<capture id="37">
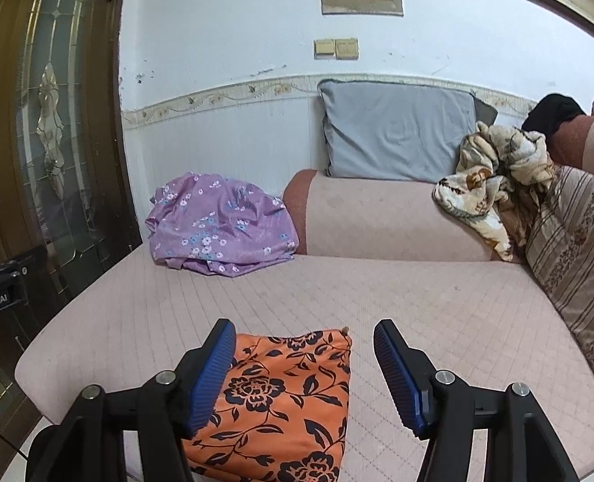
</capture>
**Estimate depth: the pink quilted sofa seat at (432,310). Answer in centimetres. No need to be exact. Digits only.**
48

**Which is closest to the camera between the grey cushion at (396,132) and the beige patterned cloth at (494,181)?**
beige patterned cloth

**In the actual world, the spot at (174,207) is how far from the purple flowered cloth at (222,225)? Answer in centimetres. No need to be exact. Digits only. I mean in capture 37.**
29

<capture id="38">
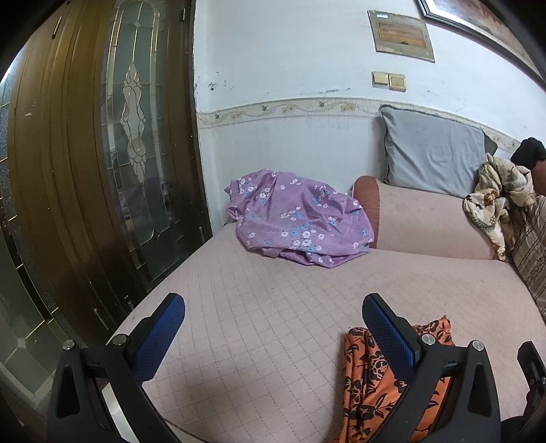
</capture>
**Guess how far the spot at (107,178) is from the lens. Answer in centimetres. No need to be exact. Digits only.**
53

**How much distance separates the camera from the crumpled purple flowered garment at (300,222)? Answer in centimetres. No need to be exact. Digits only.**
62

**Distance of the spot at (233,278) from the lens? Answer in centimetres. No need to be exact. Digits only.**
52

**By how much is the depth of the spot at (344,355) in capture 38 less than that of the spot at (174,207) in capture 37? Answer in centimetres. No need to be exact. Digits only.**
60

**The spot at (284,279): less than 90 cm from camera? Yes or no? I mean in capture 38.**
Yes

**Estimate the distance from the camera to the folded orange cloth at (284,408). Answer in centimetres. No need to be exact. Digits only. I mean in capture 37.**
27

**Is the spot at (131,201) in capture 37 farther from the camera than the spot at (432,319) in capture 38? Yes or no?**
Yes

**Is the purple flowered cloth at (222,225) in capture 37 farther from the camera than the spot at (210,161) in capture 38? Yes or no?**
No

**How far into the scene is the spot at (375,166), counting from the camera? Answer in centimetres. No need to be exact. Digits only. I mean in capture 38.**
78

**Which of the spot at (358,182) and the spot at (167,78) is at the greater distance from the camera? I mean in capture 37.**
spot at (167,78)

